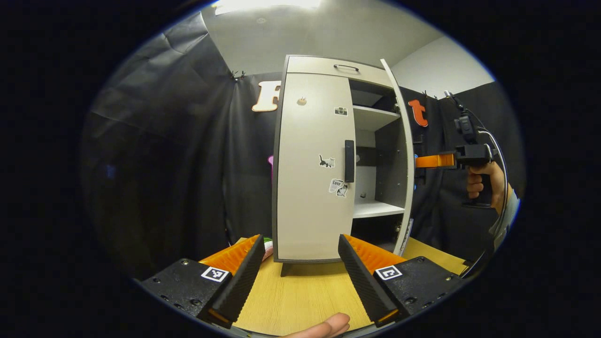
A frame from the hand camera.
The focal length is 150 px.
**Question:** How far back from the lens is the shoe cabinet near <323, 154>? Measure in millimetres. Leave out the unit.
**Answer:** 458

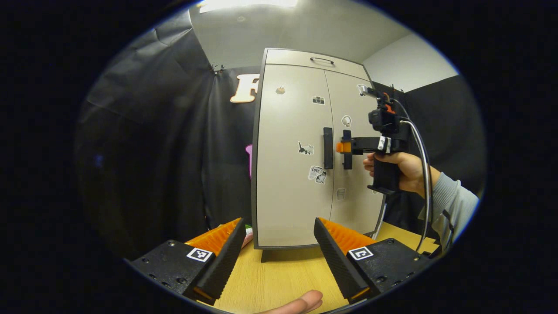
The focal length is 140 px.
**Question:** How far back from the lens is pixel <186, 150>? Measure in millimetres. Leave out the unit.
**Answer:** 647

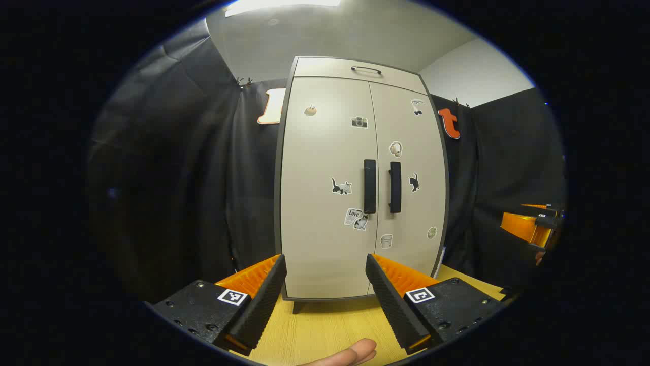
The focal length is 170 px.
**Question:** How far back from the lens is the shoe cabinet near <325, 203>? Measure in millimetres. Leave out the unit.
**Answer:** 392

